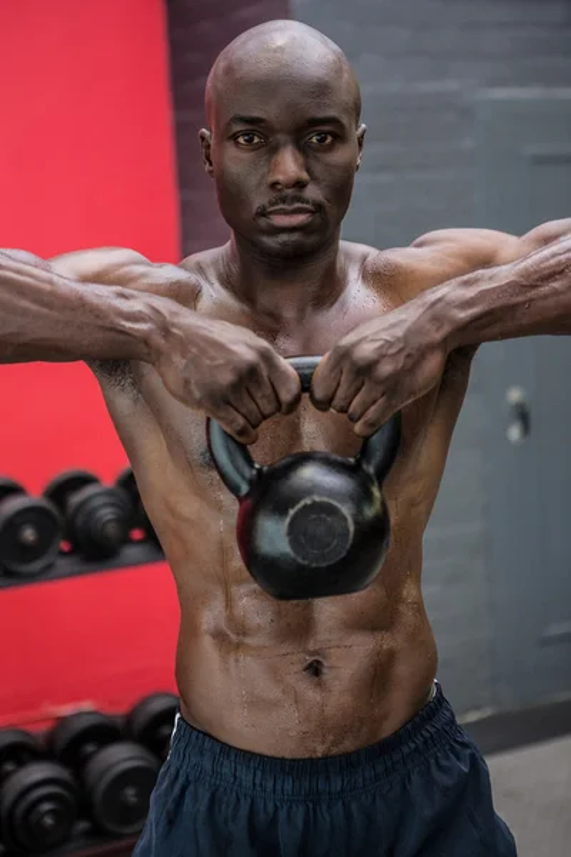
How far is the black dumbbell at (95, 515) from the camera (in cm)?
311.7
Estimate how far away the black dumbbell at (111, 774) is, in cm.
317.8
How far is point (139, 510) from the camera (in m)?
3.29
